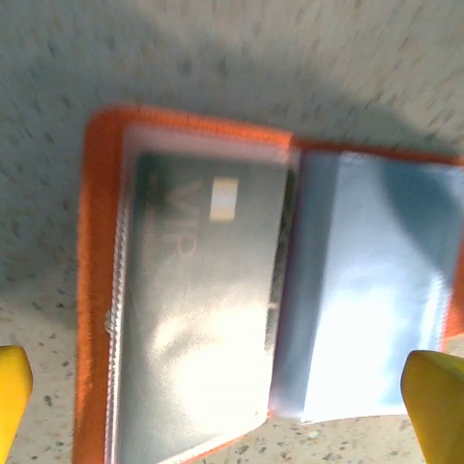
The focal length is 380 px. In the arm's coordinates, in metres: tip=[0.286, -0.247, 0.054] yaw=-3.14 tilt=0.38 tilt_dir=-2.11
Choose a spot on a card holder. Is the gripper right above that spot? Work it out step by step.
Card holder: pixel (99, 290)
Spot straight below the gripper: (207, 349)
Offset right in the image ~ -0.028 m
Offset up in the image ~ 0.021 m
Image right, in the arm's axes = (cos(yaw), sin(yaw)) = (cos(-3.14), sin(-3.14)) = (-1.000, -0.002)
Image up, in the arm's axes = (-sin(yaw), cos(yaw)) = (0.002, -1.000)
Move = offset right * image right + offset up * image up = -0.028 * (-1.000, -0.002) + 0.021 * (0.002, -1.000) = (0.028, -0.021) m
Target = tip + move = (0.286, -0.247) + (0.028, -0.021) = (0.314, -0.268) m
Length of the move = sqrt(0.028**2 + (-0.021)**2) = 0.035 m
Lined up (within 0.02 m)? 0.035 >= 0.02, so no
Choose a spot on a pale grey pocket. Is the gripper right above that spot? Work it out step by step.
Pale grey pocket: pixel (379, 280)
Spot straight below the gripper: (207, 349)
Offset right in the image ~ 0.064 m
Offset up in the image ~ 0.011 m
Image right, in the arm's axes = (cos(yaw), sin(yaw)) = (cos(-3.14), sin(-3.14)) = (-1.000, -0.002)
Image up, in the arm's axes = (-sin(yaw), cos(yaw)) = (0.002, -1.000)
Move = offset right * image right + offset up * image up = 0.064 * (-1.000, -0.002) + 0.011 * (0.002, -1.000) = (-0.064, -0.011) m
Target = tip + move = (0.286, -0.247) + (-0.064, -0.011) = (0.222, -0.258) m
Length of the move = sqrt((-0.064)**2 + (-0.011)**2) = 0.065 m
Lined up (within 0.02 m)? 0.065 >= 0.02, so no
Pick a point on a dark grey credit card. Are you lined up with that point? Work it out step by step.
Dark grey credit card: pixel (200, 290)
Spot straight below the gripper: (207, 349)
Offset right in the image ~ -0.002 m
Offset up in the image ~ 0.017 m
Image right, in the arm's axes = (cos(yaw), sin(yaw)) = (cos(-3.14), sin(-3.14)) = (-1.000, -0.002)
Image up, in the arm's axes = (-sin(yaw), cos(yaw)) = (0.002, -1.000)
Move = offset right * image right + offset up * image up = -0.002 * (-1.000, -0.002) + 0.017 * (0.002, -1.000) = (0.002, -0.017) m
Target = tip + move = (0.286, -0.247) + (0.002, -0.017) = (0.288, -0.264) m
Length of the move = sqrt(0.002**2 + (-0.017)**2) = 0.017 m
Lined up (within 0.02 m)? 0.017 < 0.02, so yes
